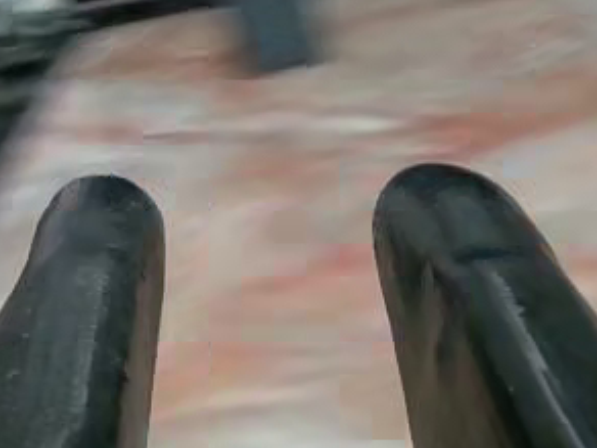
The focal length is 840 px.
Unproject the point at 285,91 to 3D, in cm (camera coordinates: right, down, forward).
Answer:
(-1.0, -9.4, 57.4)

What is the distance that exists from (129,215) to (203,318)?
246 mm

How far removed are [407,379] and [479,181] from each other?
0.024 metres

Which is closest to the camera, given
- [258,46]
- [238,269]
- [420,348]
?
[420,348]

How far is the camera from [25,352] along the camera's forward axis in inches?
2.56

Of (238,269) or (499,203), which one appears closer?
(499,203)

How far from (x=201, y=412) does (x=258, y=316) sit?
0.197ft

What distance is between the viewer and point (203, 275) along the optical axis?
36.2 cm

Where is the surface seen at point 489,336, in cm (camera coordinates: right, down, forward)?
(1.6, 0.9, 7.1)

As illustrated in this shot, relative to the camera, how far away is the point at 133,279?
7.8 centimetres

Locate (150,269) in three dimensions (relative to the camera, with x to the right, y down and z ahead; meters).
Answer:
(-0.016, 0.005, 0.086)

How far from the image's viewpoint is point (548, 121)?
47.8 cm

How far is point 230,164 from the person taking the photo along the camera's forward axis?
0.467 meters

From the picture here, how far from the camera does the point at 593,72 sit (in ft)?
1.790

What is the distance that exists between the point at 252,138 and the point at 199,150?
3.3cm

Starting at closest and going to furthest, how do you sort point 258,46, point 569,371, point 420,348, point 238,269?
point 569,371
point 420,348
point 238,269
point 258,46

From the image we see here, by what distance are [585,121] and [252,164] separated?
0.613ft

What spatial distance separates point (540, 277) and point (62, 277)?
1.72 inches

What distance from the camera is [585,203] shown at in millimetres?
390

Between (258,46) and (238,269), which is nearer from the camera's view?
(238,269)

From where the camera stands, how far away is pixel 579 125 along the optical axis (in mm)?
469

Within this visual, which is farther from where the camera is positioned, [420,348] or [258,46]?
[258,46]

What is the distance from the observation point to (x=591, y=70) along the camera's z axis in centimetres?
55.0
